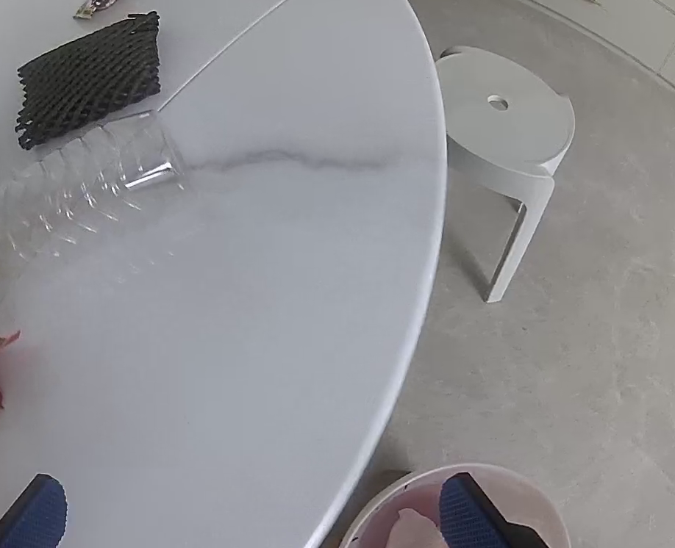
**Question:** What is the depth value of the paper scrap at (407, 539)?
[A] 119.9 centimetres
[B] 55.0 centimetres
**Answer:** [B]

**Question:** What is the depth value of the white stool at (509, 132)?
[A] 364.1 centimetres
[B] 207.4 centimetres
[C] 118.1 centimetres
[D] 67.3 centimetres
**Answer:** [D]

**Question:** What is the depth value of the spot at pixel (155, 501)?
[A] 18.8 centimetres
[B] 10.5 centimetres
[C] 5.9 centimetres
**Answer:** [A]

**Question:** What is the depth value of the spot at pixel (113, 455)?
[A] 4.1 centimetres
[B] 9.0 centimetres
[C] 43.1 centimetres
[D] 19.7 centimetres
**Answer:** [D]

**Question:** What is the depth value of the spot at pixel (595, 131)?
[A] 229.7 centimetres
[B] 123.0 centimetres
[C] 429.1 centimetres
**Answer:** [B]

**Question:** What is the depth value of the spot at pixel (424, 62)?
[A] 29.5 centimetres
[B] 50.4 centimetres
**Answer:** [A]

**Question:** Has the spot at pixel (15, 309) got more than 40 centimetres of space between it and the camera?
[A] Yes
[B] No
**Answer:** [B]

**Question:** How far away from the viewer does the spot at pixel (29, 334) sit?
[A] 32.3 centimetres
[B] 22.6 centimetres
[C] 46.2 centimetres
**Answer:** [B]

